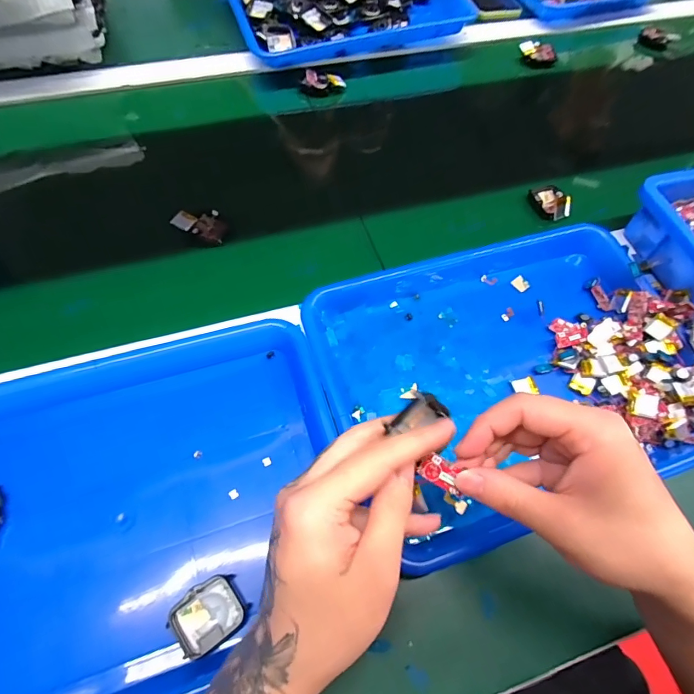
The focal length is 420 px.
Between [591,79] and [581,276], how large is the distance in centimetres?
103.9

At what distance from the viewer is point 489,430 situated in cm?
21.9

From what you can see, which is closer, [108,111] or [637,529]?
[637,529]

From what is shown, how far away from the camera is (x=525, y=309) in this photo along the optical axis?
1.333 ft

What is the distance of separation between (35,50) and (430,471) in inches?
27.31

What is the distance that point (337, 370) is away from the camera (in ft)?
1.203

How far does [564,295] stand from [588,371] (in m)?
0.087

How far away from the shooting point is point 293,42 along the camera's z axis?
0.589 m

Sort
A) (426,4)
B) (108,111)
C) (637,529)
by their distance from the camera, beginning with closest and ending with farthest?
(637,529), (108,111), (426,4)

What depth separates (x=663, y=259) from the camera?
1.374 feet

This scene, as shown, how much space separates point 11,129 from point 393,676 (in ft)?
2.440

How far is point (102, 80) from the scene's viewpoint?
1.912ft

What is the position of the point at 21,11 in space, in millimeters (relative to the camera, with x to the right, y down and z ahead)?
(-358, -368, 502)

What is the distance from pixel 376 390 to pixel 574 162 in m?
1.224

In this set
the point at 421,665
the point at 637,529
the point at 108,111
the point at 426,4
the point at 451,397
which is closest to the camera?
the point at 637,529

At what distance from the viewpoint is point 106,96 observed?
1.980 feet

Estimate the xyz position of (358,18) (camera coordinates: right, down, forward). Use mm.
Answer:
(18, -467, 632)

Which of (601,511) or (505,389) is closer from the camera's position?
(601,511)

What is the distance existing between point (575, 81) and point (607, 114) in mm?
206

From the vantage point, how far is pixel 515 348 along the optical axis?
387 mm

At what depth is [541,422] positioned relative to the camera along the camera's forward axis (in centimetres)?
21.0

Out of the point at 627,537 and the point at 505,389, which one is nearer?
the point at 627,537

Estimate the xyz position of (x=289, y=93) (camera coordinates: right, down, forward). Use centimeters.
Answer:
(-7.7, -34.6, 60.5)
